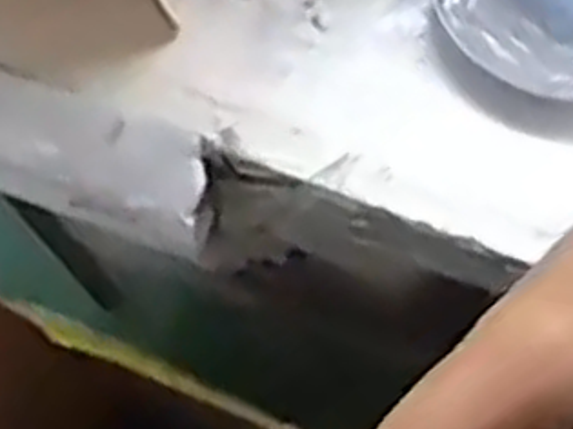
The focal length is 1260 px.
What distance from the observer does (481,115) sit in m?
0.57

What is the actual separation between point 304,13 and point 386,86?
0.191 feet

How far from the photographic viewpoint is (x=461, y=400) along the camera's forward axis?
0.36m

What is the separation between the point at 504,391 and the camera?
36.0cm

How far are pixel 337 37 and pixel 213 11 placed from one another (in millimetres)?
63

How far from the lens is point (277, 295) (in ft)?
3.98

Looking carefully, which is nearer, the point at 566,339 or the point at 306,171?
the point at 566,339

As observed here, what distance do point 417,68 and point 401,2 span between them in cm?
3.8

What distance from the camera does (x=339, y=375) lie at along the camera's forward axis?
3.971ft

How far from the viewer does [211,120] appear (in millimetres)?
592

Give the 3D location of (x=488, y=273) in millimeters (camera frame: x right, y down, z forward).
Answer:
(90, 26, 558)

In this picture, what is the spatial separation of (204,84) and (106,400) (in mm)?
546

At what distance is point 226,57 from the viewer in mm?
606

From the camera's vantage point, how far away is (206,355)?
125.2cm

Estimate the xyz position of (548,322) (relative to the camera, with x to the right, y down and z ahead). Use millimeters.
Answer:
(74, 31, 355)

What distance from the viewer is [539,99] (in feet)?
1.85

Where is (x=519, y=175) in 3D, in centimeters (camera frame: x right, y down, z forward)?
(10.5, -1.7, 56.1)

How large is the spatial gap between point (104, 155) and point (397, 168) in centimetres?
13.3

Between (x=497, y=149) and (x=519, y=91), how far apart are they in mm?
29
